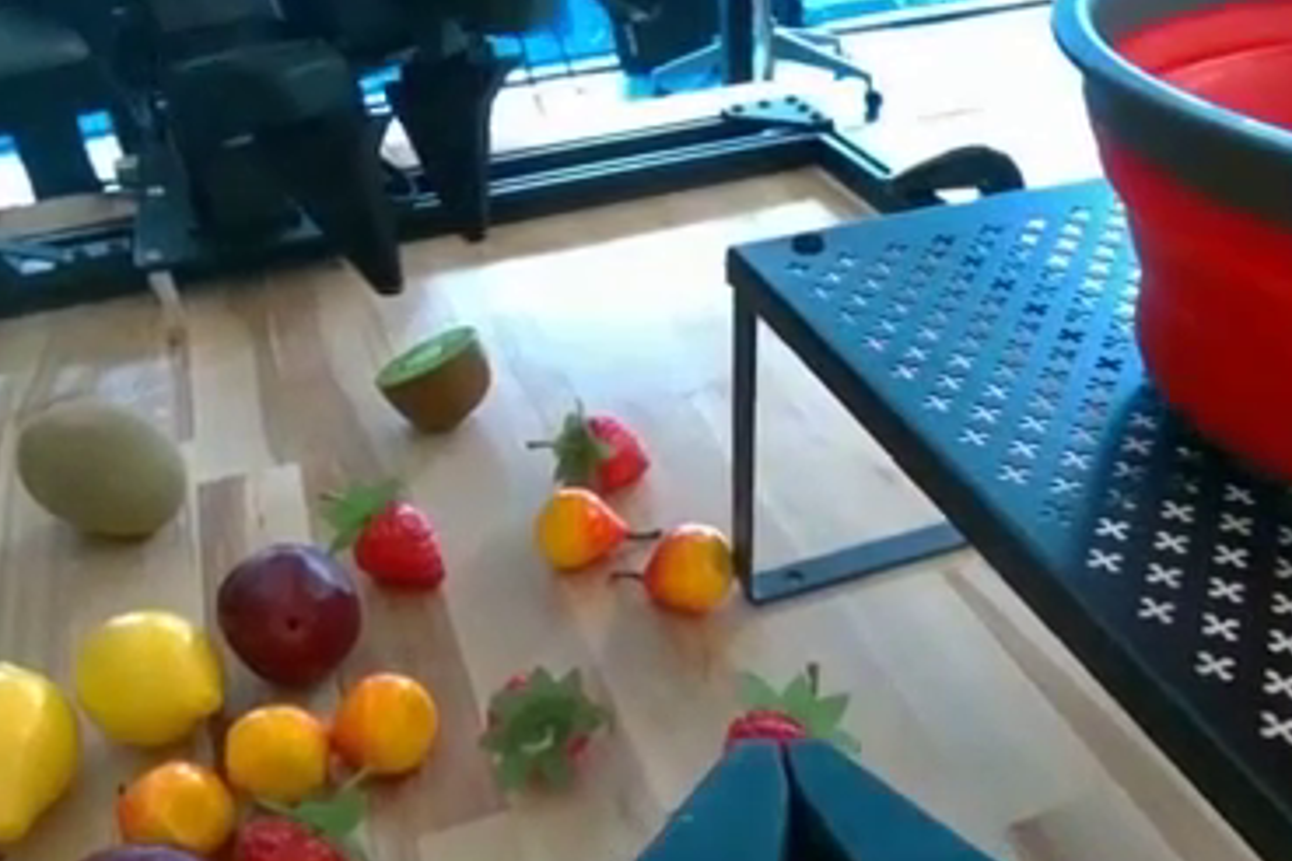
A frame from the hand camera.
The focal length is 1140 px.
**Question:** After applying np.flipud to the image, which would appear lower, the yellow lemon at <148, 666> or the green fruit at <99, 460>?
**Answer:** The green fruit

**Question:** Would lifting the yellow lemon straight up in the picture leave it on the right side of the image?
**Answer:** No

